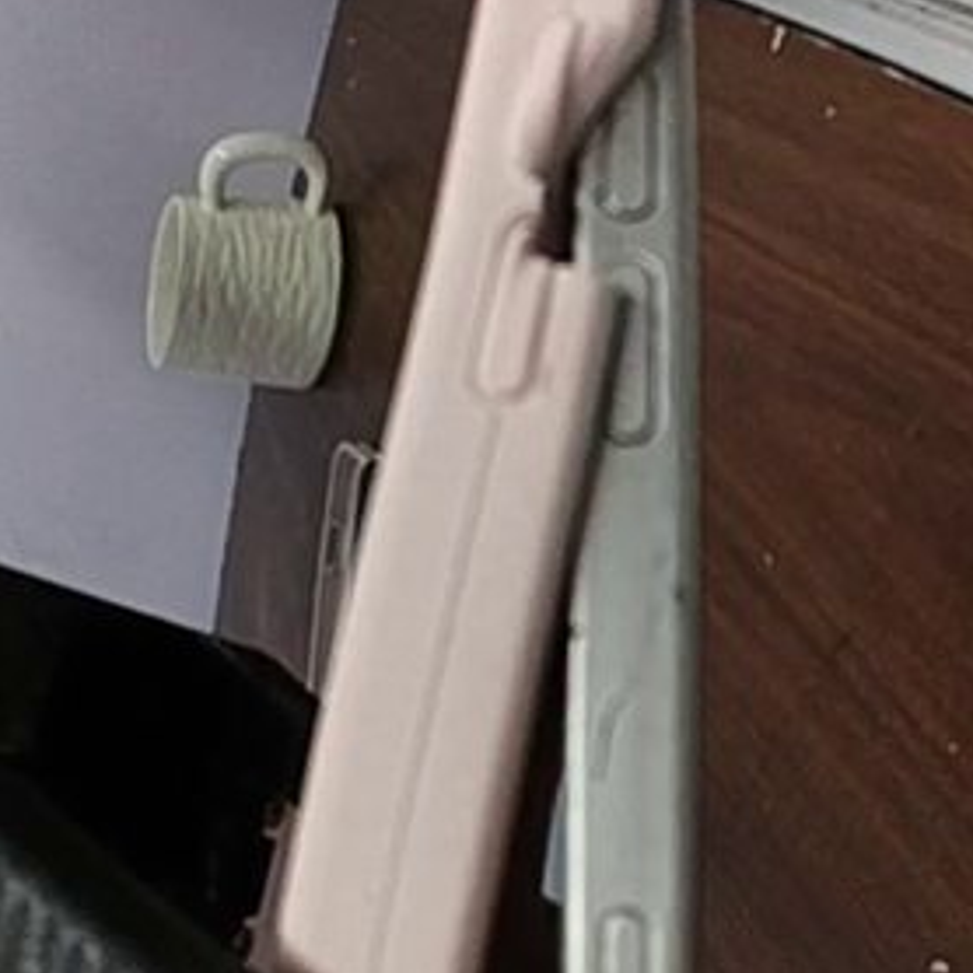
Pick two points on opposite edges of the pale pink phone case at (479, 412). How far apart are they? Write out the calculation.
Real span ≈ 1.2 cm
Edge pixels: (396, 395), (594, 437)
Apparent span = √((594 − 396)² + (437 − 395)²) = 202 px
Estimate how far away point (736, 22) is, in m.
0.290
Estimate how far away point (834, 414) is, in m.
0.266
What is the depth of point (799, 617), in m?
0.278
